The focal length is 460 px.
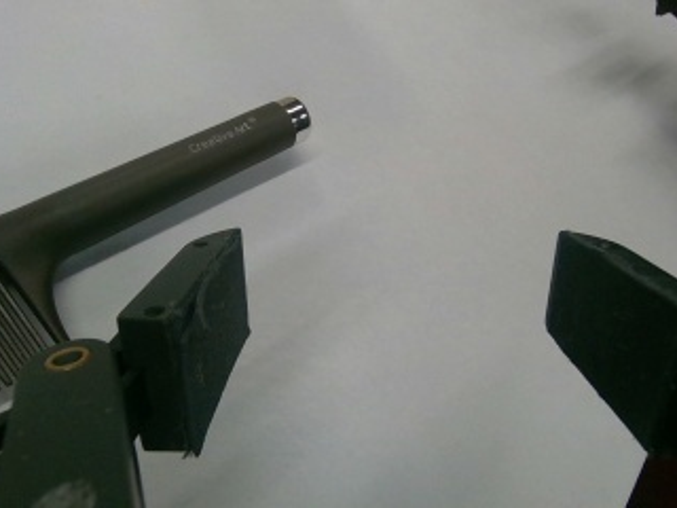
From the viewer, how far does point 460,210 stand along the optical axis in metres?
0.218

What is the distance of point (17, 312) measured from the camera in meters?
0.125

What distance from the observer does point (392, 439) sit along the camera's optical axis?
0.505 feet

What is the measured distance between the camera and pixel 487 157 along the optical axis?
0.244 meters

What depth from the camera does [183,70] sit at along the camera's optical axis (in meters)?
0.197

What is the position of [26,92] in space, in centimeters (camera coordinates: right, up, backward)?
(-11.2, 5.8, -16.7)

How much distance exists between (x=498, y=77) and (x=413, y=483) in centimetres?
24.4

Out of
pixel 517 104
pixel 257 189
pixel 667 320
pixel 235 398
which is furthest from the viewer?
pixel 517 104

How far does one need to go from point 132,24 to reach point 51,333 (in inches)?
5.57

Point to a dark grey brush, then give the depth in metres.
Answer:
(115,195), 0.146 metres

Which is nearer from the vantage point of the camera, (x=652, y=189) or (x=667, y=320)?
(x=667, y=320)

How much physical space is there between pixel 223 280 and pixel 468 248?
0.145 meters

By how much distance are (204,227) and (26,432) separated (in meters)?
0.118

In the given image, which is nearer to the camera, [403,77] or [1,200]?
[1,200]

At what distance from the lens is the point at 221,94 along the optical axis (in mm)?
199

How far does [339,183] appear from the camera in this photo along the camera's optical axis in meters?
0.199

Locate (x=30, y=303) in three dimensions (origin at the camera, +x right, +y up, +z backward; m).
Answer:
(-0.084, -0.014, -0.127)

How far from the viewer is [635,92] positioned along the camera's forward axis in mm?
349
